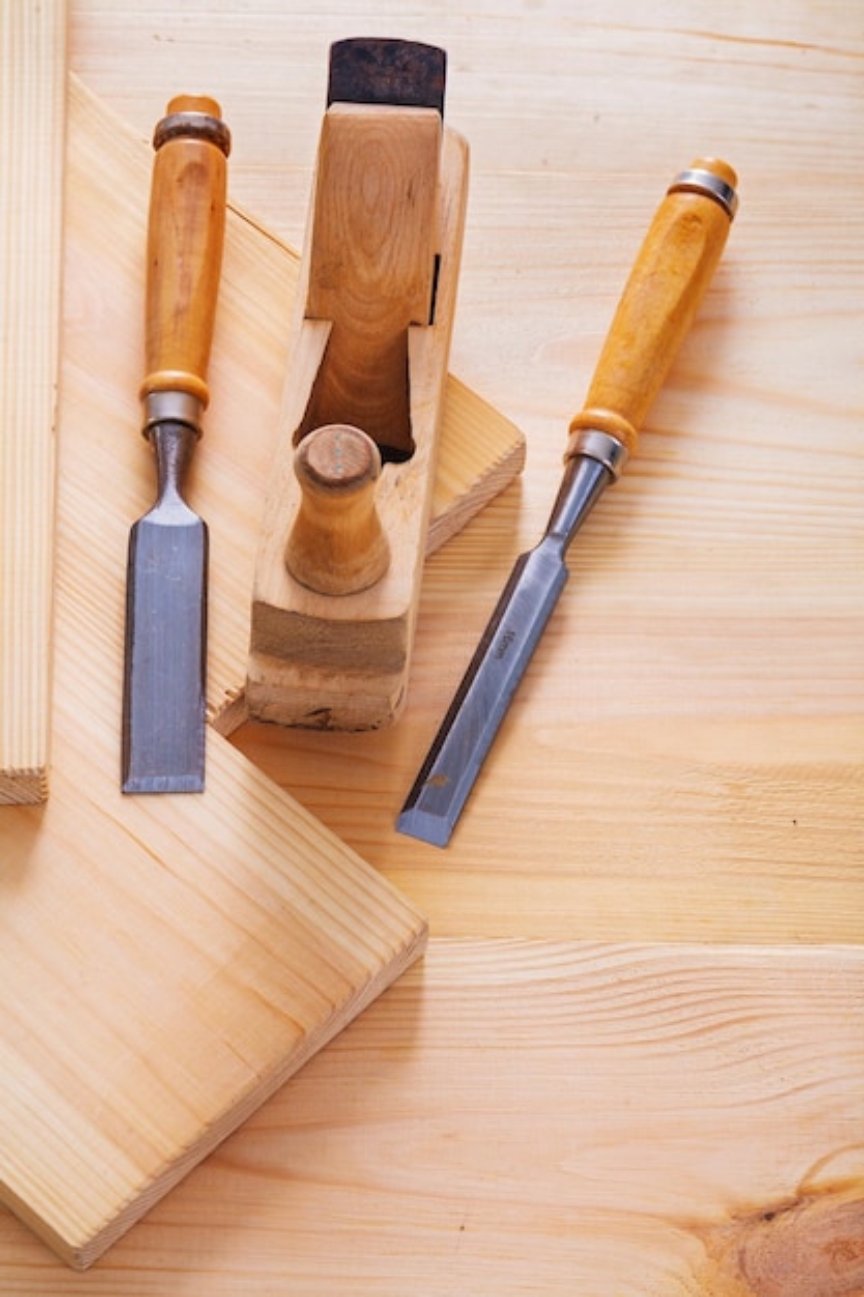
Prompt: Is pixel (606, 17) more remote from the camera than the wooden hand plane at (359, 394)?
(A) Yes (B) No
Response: A

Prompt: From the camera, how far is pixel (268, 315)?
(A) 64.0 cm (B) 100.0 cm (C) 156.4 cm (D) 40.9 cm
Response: B

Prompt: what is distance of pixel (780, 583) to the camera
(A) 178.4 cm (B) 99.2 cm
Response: B

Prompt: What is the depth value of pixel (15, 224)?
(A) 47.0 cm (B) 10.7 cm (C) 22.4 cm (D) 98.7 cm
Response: D

